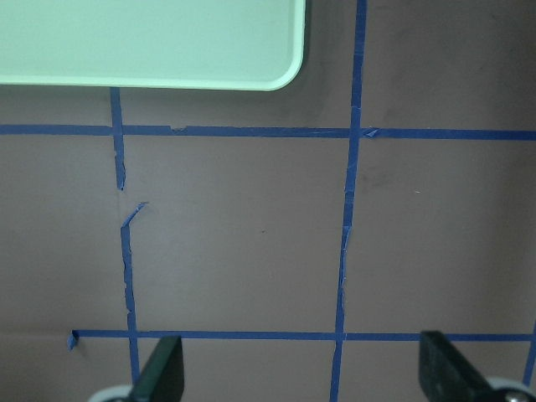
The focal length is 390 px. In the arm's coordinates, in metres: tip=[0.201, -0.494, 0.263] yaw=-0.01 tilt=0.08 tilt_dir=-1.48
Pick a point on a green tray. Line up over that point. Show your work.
Green tray: pixel (164, 43)
Spot straight below the gripper: (280, 210)
Gap right in the image ≈ -0.109 m
Gap up in the image ≈ 0.172 m
Image right, in the arm's axes = (cos(yaw), sin(yaw)) = (cos(-0.01), sin(-0.01)) = (1.000, -0.010)
Image up, in the arm's axes = (-sin(yaw), cos(yaw)) = (0.010, 1.000)
Move = gap right × image right + gap up × image up = -0.109 × (1.000, -0.010) + 0.172 × (0.010, 1.000) = (-0.107, 0.173) m
Target = tip + move = (0.201, -0.494) + (-0.107, 0.173) = (0.094, -0.321) m
Length of the move = √((-0.107)² + 0.173²) = 0.203 m
Lined up already (within 0.02 m)? 0.203 ≥ 0.02, so no
